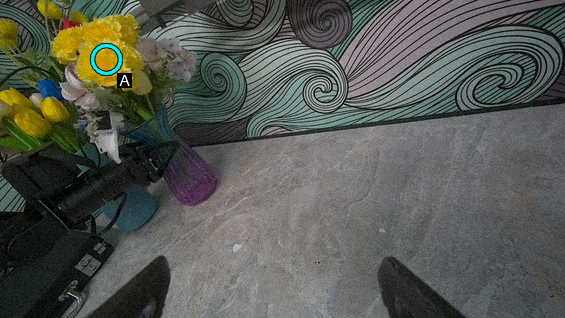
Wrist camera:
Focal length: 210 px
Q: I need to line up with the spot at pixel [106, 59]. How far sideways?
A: Left: 230 mm.
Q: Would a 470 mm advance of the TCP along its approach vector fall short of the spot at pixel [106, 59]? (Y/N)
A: N.
